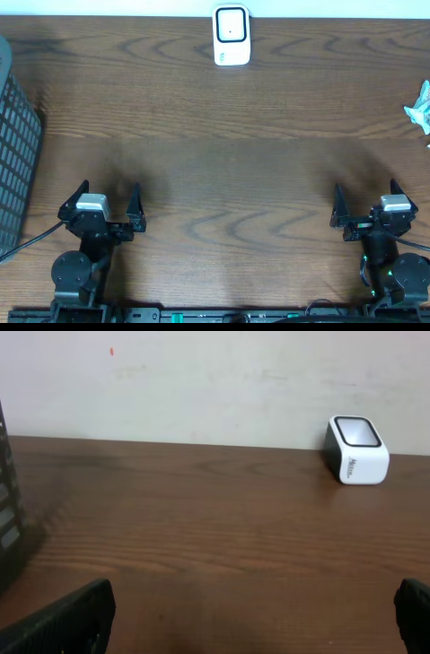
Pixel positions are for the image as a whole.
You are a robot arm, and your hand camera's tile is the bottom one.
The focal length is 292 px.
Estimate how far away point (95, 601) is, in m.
0.088
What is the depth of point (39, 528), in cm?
33.7
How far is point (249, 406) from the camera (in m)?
0.571
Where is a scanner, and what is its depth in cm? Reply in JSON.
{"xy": [357, 451], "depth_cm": 47.5}
